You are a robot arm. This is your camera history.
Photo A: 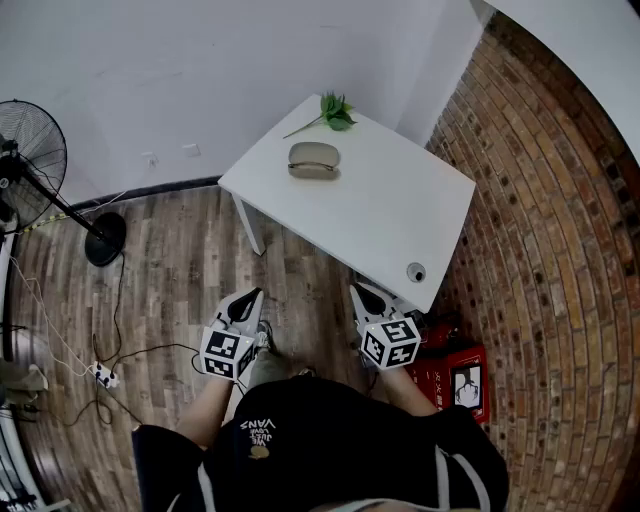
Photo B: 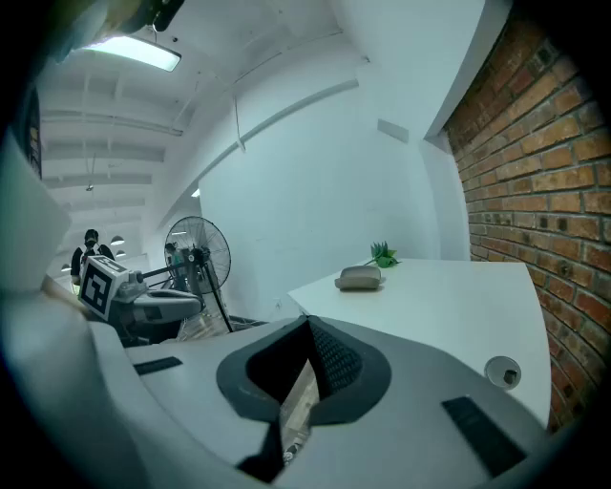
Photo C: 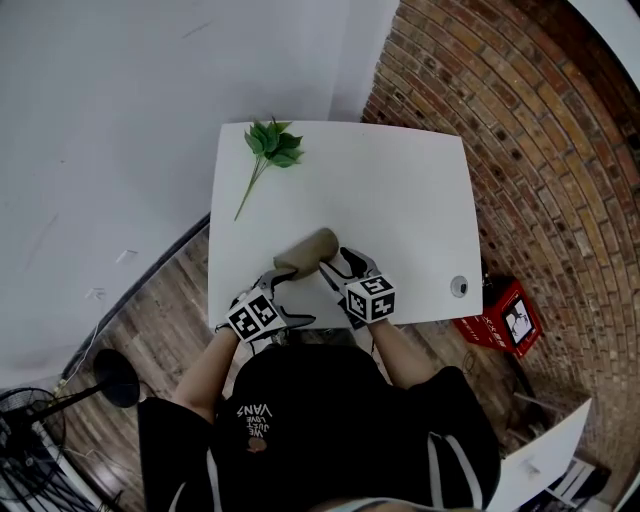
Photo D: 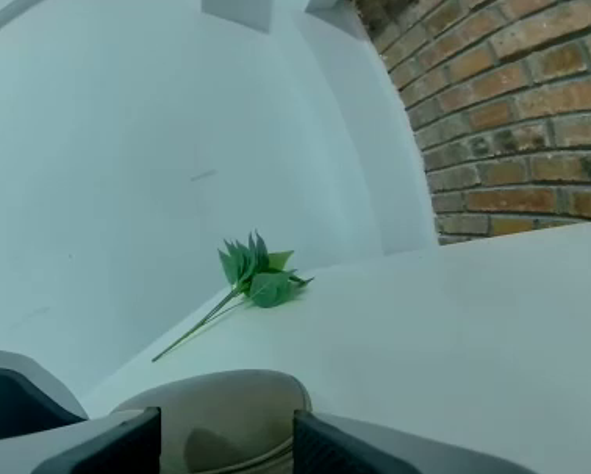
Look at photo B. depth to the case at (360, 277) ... 48.8 cm.
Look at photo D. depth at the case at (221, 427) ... 10.0 cm.
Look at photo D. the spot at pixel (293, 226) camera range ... 73.4 cm.
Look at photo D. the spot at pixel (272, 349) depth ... 24.9 cm.
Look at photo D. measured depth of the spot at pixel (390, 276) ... 36.7 cm.
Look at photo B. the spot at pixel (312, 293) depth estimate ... 59.5 cm.
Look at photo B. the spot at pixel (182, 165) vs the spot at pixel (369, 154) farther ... The spot at pixel (182, 165).
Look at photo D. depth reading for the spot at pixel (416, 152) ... 69.0 cm.
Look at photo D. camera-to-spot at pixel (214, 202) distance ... 65.5 cm.
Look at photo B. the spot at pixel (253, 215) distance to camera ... 138.8 cm.
